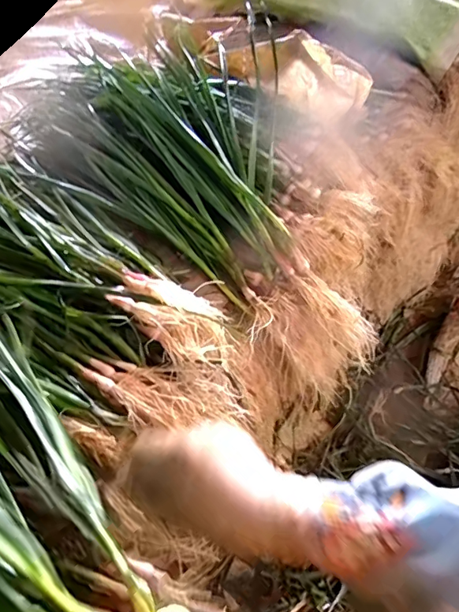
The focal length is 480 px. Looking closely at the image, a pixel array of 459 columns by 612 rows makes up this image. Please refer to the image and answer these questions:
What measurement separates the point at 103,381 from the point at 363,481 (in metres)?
0.23

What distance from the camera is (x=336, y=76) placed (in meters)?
0.68

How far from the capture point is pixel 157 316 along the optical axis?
460 millimetres

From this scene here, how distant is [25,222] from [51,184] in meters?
0.08

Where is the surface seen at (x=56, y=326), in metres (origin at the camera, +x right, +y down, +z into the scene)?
(-0.169, 0.020, 0.474)

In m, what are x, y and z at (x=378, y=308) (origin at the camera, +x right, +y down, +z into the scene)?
(0.279, 0.005, 0.903)

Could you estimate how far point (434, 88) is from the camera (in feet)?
2.69

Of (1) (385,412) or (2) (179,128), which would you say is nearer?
(2) (179,128)

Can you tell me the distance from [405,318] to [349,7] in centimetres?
56.5

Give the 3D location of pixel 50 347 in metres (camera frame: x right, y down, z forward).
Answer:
(-0.168, 0.039, 0.454)

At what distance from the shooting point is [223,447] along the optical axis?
33.6cm

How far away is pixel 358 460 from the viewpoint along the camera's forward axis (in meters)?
0.76

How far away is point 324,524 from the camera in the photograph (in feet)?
0.97

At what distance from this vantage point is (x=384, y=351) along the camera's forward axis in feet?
2.95

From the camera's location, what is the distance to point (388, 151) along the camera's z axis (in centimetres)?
77.6

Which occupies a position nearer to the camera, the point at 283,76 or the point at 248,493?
the point at 248,493

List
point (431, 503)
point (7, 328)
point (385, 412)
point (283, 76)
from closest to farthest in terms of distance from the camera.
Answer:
point (431, 503) → point (7, 328) → point (283, 76) → point (385, 412)

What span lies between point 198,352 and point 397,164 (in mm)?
518

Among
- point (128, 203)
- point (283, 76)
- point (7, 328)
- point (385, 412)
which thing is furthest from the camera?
point (385, 412)

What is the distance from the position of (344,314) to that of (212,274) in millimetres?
160

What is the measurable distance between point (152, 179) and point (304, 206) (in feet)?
0.63

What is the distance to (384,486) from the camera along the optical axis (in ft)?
1.00
